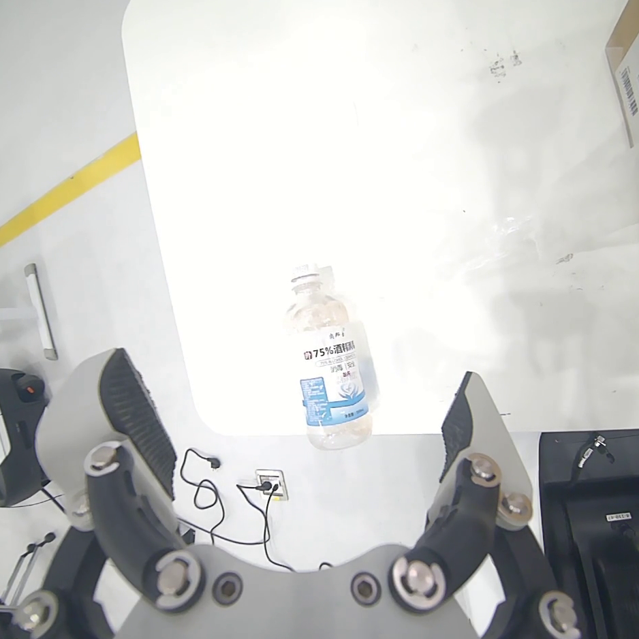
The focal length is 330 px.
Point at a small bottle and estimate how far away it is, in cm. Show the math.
Position in the image: (332, 392)
Opposite edges: (310, 264), (343, 447)
Span in the image = sqrt((343 - 310)**2 + (447 - 264)**2) = 186 px
Physical span ~ 17.6 cm
Depth = focal length * physical span / span in the image = 330 * 17.6 / 186 = 31.2 cm
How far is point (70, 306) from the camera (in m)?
1.49
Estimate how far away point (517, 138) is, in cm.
25.4
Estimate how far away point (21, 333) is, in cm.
171.6
